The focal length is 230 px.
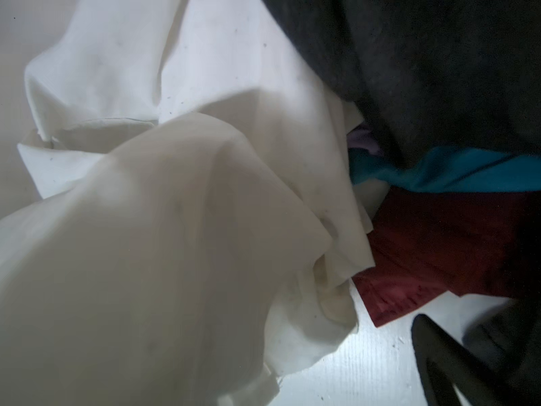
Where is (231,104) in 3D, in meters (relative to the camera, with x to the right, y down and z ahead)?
(-0.020, -0.048, 0.121)

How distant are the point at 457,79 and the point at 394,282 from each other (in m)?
0.10

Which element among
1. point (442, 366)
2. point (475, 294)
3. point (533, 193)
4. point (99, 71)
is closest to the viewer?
point (442, 366)

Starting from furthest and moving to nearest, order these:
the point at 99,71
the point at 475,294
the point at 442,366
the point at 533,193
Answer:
the point at 99,71
the point at 475,294
the point at 533,193
the point at 442,366

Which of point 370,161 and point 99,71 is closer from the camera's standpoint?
point 370,161

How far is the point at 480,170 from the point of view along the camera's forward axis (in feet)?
0.34

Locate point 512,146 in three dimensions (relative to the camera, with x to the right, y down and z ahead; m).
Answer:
(0.101, -0.022, 0.083)

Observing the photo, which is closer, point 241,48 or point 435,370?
point 435,370

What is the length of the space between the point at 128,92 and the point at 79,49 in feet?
0.10

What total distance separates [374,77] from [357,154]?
55mm

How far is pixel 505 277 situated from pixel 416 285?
0.04 m

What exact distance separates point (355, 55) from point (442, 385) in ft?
0.37

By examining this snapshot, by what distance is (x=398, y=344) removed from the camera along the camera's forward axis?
0.14 metres

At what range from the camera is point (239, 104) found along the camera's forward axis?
0.12 meters

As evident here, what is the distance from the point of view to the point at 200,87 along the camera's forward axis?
129 mm

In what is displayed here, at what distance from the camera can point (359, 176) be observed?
13.2cm

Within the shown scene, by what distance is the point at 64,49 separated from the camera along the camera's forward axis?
0.15 m

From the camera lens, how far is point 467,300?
0.12 metres

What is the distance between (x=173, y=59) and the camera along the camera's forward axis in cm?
13.4

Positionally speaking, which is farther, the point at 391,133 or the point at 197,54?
the point at 197,54

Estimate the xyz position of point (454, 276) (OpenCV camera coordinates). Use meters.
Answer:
(0.099, 0.037, 0.112)

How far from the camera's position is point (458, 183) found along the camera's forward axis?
108 mm

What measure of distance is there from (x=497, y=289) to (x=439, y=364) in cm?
7.3
